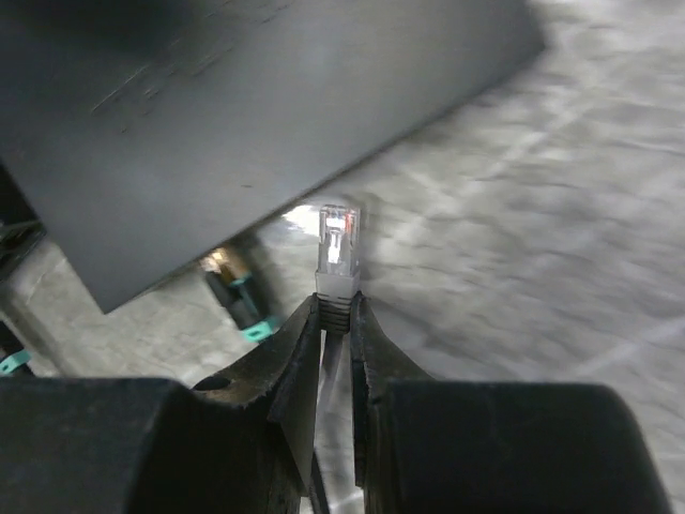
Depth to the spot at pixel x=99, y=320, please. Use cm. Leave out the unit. 17.8
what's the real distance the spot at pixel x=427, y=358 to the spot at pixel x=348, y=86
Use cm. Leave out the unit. 9.6
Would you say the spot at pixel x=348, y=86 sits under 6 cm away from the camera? No.
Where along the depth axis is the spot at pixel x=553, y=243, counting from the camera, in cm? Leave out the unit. 13.4
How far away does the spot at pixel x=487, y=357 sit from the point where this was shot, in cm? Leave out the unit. 14.7
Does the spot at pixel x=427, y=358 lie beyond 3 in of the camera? Yes.
